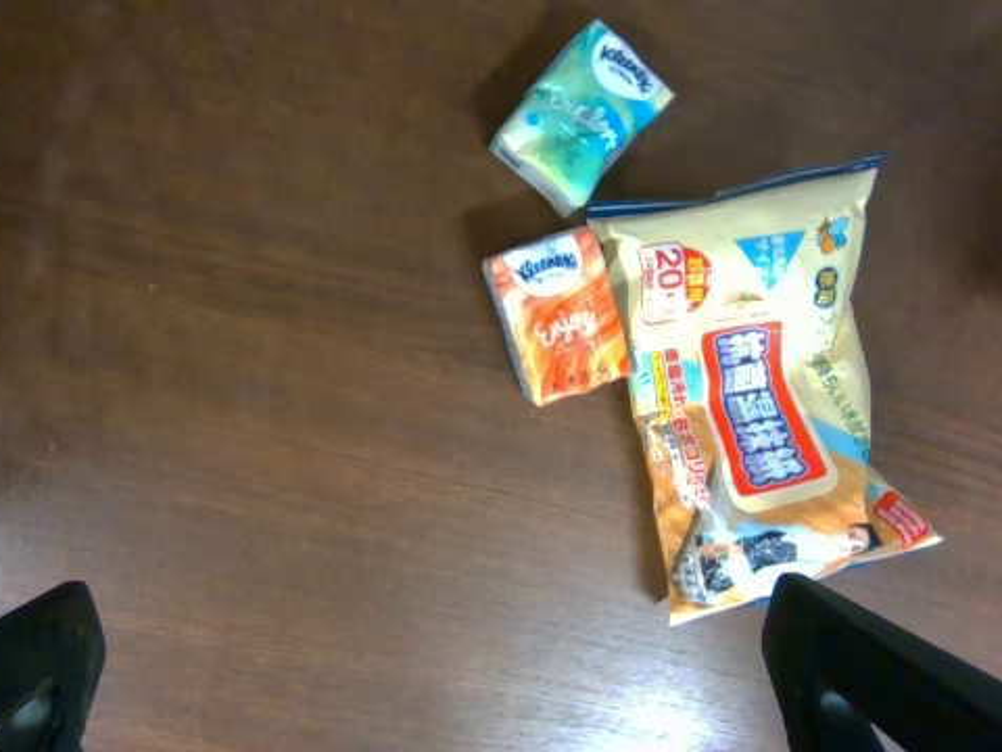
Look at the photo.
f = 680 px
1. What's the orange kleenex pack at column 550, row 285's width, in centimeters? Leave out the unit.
5
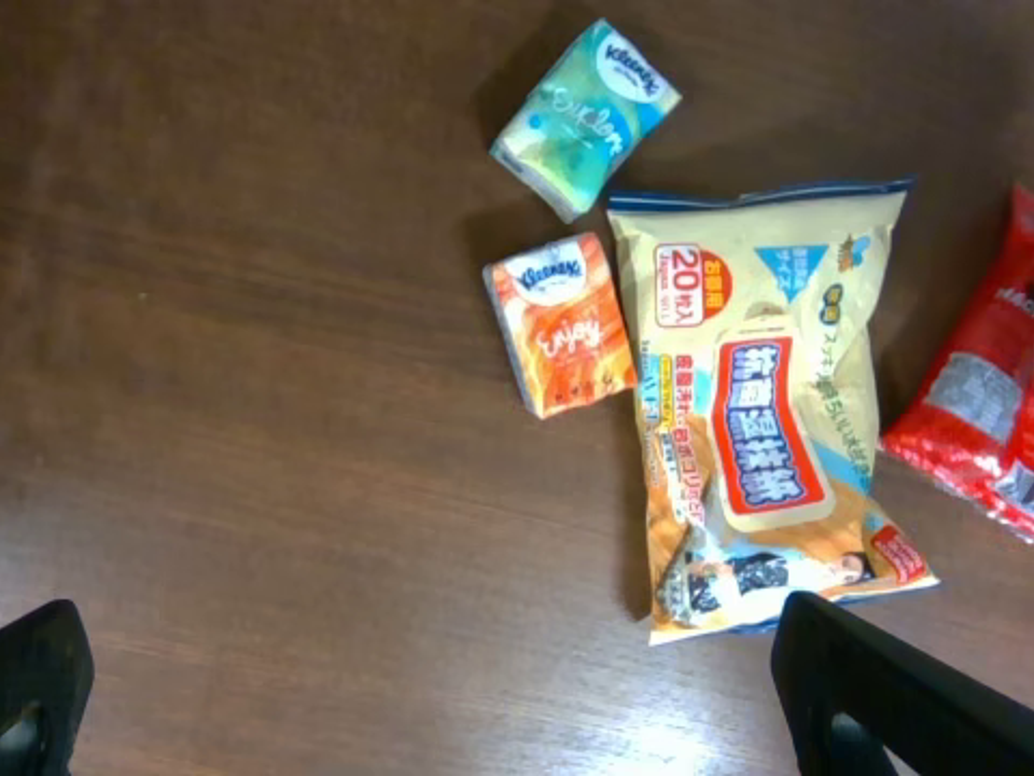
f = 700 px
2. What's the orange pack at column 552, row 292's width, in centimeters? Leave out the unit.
5
